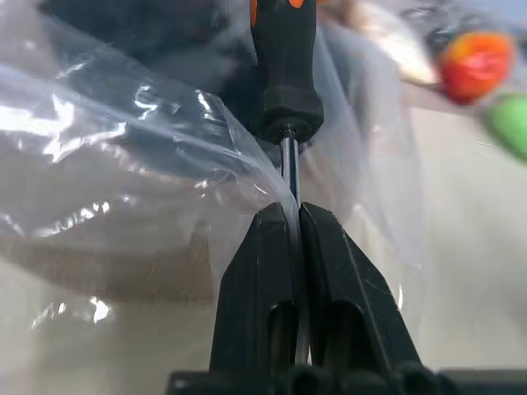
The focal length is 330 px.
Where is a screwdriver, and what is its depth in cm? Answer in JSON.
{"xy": [290, 118], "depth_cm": 10.9}
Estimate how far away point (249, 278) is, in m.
0.066
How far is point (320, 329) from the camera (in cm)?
6.6
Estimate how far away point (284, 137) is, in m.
0.112
